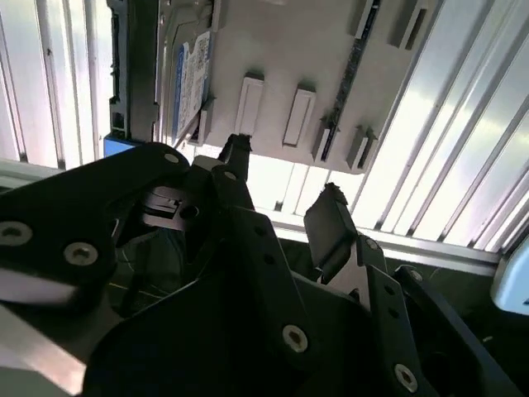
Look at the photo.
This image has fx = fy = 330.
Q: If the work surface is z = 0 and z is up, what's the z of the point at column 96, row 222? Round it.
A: 0.26 meters
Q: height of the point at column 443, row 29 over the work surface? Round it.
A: 0.00 meters
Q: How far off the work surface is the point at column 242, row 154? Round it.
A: 0.19 meters
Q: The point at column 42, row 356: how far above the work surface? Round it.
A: 0.28 meters
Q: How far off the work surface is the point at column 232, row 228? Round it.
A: 0.24 meters
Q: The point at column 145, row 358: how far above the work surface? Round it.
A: 0.28 meters
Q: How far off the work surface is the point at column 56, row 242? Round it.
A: 0.26 meters
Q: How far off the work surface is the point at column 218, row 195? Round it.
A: 0.22 meters
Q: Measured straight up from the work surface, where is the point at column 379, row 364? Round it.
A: 0.27 meters
